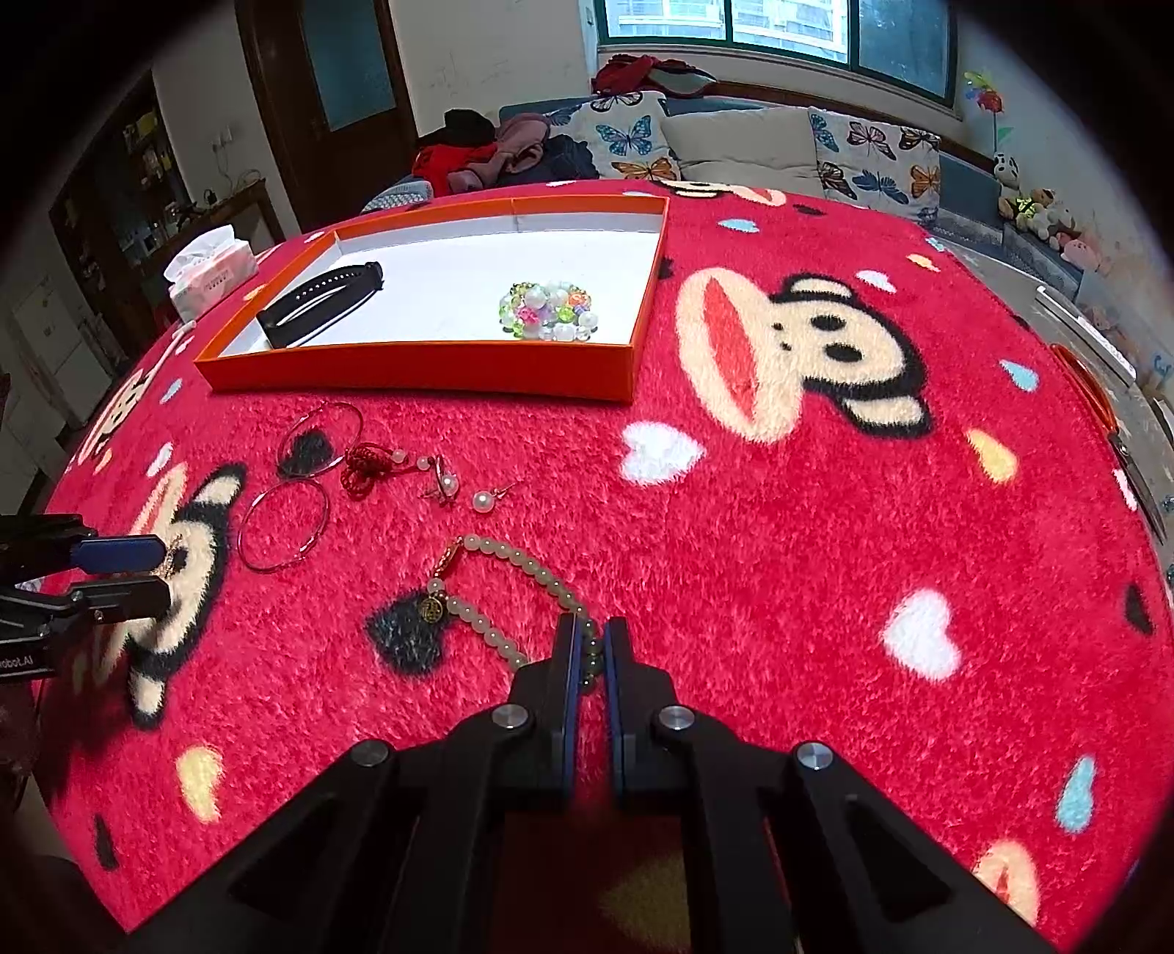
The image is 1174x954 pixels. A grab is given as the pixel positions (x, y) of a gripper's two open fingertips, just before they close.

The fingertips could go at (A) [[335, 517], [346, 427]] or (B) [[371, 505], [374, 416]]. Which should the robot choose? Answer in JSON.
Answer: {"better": "B", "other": "slips"}

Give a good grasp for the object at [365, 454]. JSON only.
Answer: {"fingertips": [[355, 430], [387, 492]]}

